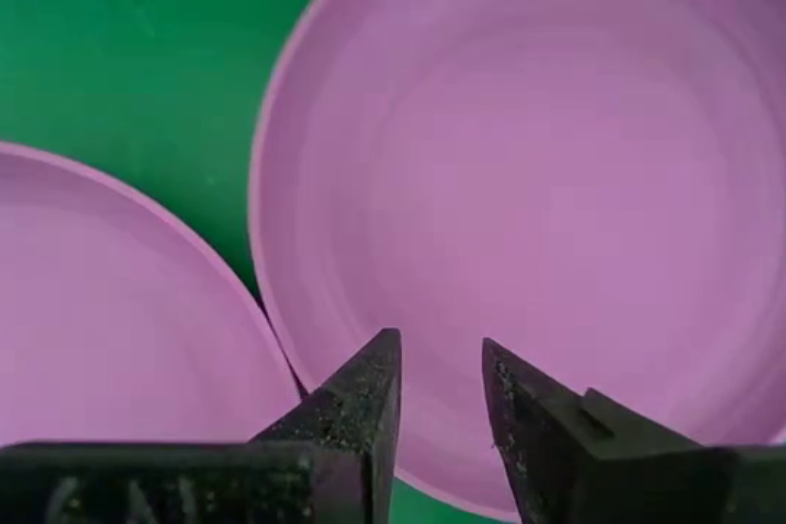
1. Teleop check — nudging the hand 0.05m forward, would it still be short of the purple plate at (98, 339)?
No
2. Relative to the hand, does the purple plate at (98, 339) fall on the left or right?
Left, I think.
